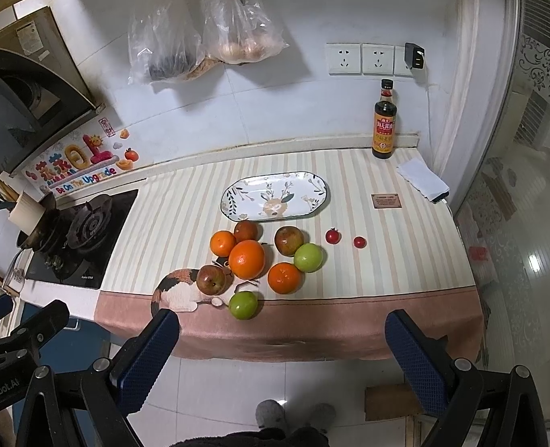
1. How far is the dark sauce bottle located at (384, 127) from the folded cloth located at (421, 179)?
Options: 29 centimeters | 79 centimeters | 18 centimeters | 48 centimeters
18 centimeters
2. distance from camera to the small brown card located at (385, 201)?
Options: 59 centimeters | 106 centimeters
59 centimeters
3. distance from camera to the empty oval patterned plate located at (239, 204)?
Options: 66 centimeters | 130 centimeters
66 centimeters
4. The folded cloth located at (421, 179) is how far from the camera?
Options: 108 centimeters | 59 centimeters
59 centimeters
5. I want to know how far the dark sauce bottle located at (384, 127) is from the camera.
Options: 32 centimeters | 60 centimeters
60 centimeters
6. Tell me the depth offset from pixel (84, 153) to pixel (185, 398).
Options: 53 centimeters | 27 centimeters
27 centimeters
7. Please estimate how far the empty oval patterned plate located at (239, 204) lies from the small brown card located at (385, 201).
Options: 19 centimeters | 10 centimeters | 38 centimeters | 75 centimeters
38 centimeters
8. What depth does the camera see pixel (126, 151) at?
Options: 23 centimeters | 77 centimeters | 42 centimeters | 142 centimeters
77 centimeters
